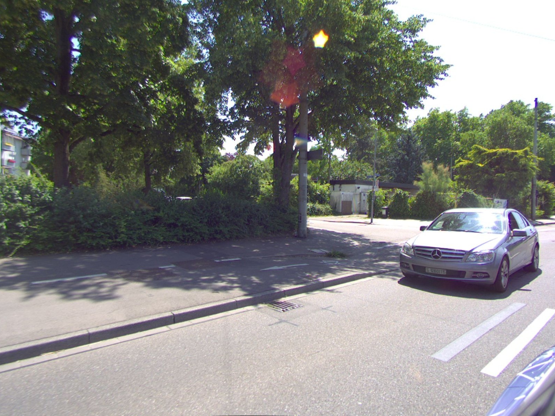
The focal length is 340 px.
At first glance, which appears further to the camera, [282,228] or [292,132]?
[292,132]

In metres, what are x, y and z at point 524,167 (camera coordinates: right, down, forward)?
(20.96, -3.32, 30.97)

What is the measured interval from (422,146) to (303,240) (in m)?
70.5

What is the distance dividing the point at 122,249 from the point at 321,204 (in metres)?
25.6

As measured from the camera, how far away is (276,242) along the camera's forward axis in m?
11.2

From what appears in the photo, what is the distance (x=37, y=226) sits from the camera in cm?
738

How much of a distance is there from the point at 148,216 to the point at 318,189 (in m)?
26.1

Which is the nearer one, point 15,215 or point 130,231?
point 15,215

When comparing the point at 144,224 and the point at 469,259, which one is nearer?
the point at 469,259

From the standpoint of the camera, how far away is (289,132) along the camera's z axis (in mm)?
14521

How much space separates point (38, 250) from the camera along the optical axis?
289 inches

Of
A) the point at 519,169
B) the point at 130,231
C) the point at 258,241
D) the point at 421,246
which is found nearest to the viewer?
the point at 421,246

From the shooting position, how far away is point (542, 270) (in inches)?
332

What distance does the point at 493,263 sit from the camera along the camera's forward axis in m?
6.15

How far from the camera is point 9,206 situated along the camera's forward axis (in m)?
7.21

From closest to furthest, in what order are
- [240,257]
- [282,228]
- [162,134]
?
1. [240,257]
2. [282,228]
3. [162,134]

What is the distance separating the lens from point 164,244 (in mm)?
9395

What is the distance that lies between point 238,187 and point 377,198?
15.8 m

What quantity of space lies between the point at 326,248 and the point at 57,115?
10490 mm

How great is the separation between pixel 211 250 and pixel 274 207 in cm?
557

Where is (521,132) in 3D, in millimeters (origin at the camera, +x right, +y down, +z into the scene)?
(43260, -13022, 64558)

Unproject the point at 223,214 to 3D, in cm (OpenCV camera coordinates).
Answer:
(-168, 20, 1063)

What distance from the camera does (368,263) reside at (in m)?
8.87
